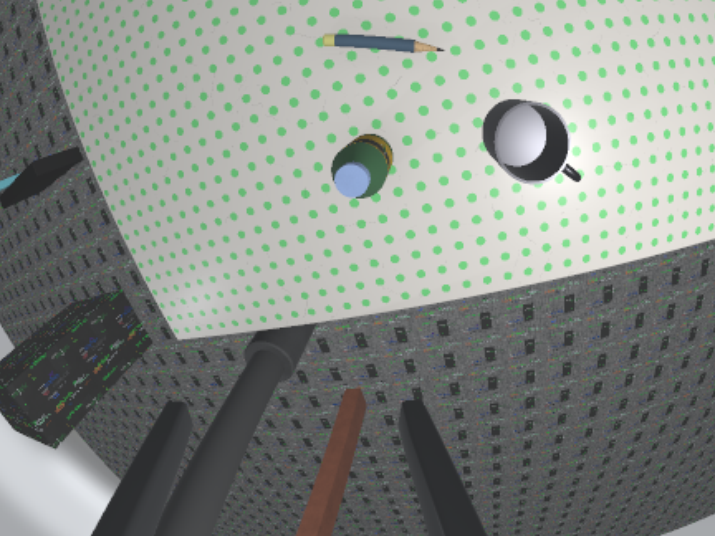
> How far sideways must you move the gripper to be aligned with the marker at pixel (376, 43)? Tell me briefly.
Probably 7.6 cm to the right.
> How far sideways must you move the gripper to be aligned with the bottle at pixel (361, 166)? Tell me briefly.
Probably 5.0 cm to the right.
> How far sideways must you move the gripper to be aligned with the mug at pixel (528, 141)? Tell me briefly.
Probably 25.1 cm to the right.
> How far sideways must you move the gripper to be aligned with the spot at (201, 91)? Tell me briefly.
Probably 14.1 cm to the left.
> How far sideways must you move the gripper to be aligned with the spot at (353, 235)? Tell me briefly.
Probably 6.0 cm to the right.
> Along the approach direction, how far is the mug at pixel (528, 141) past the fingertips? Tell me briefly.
It's 28.3 cm.
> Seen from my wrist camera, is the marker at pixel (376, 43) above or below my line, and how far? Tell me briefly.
Jog 18.5 cm up.
